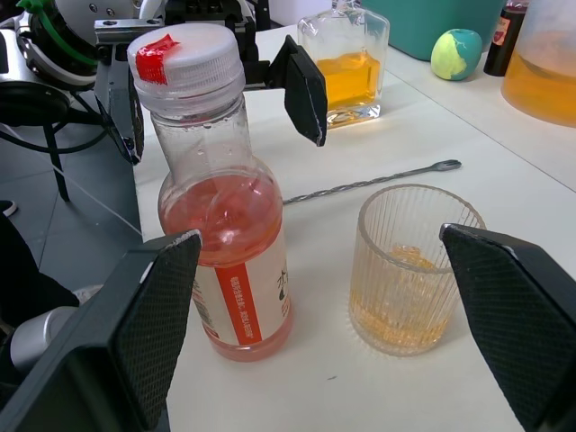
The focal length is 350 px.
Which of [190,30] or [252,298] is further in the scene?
[252,298]

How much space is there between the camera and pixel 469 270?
0.089 meters

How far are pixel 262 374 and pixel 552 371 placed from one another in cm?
19.4

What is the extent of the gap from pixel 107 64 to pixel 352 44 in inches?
11.84

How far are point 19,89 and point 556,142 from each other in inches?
21.08

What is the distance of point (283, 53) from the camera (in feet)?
0.615

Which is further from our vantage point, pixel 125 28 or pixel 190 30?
pixel 125 28

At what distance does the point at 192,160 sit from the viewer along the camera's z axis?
0.139 m

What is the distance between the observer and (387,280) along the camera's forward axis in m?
0.186

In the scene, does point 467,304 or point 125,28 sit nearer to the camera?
point 467,304

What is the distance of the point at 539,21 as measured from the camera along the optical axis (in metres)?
0.394

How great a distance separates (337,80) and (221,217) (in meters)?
0.309

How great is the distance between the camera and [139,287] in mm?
65

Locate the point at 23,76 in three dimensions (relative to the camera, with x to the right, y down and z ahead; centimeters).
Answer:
(-21.2, -10.9, 28.2)

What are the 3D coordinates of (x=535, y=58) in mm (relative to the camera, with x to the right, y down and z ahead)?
(290, -179, 408)

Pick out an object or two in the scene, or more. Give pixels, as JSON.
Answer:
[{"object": "long spoon", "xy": [373, 183]}]

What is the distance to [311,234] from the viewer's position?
311 millimetres

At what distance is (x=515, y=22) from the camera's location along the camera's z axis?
46.4 cm
